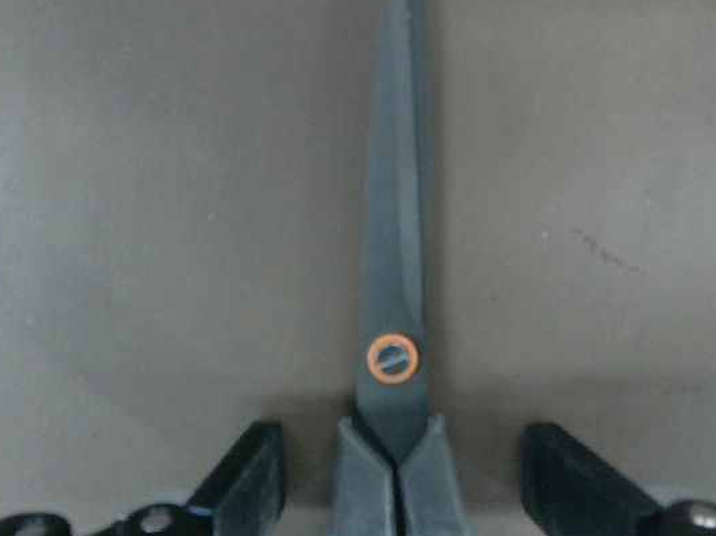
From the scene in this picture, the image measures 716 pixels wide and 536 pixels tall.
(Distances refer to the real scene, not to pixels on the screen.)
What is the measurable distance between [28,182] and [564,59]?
0.374ft

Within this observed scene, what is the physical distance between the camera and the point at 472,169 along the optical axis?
13.1cm

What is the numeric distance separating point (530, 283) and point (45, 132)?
0.107 m

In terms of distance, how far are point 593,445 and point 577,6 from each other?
93mm

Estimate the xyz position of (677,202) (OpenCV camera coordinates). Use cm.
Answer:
(6.6, -1.4, 13.1)

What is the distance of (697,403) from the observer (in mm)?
137

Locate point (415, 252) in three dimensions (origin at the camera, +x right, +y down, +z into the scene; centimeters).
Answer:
(1.2, -0.3, 13.0)

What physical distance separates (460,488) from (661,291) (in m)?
0.062

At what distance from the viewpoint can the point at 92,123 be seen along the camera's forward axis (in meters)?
0.132

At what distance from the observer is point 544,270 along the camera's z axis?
13.4 cm

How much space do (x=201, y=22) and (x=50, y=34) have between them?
0.031m

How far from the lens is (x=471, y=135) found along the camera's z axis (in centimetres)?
13.0

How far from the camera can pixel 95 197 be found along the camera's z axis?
0.135 meters

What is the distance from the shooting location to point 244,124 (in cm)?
13.1

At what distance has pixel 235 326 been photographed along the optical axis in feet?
0.454

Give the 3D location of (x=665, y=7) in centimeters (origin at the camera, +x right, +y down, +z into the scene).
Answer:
(6.1, -5.1, 12.5)

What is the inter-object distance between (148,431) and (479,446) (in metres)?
0.075

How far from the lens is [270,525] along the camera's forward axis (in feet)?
0.425
